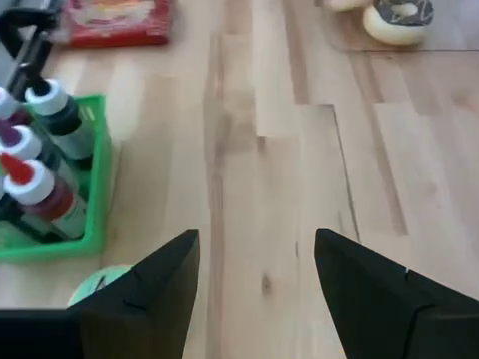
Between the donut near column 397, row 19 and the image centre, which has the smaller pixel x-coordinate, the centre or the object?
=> the centre
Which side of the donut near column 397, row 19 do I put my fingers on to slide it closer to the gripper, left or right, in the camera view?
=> right
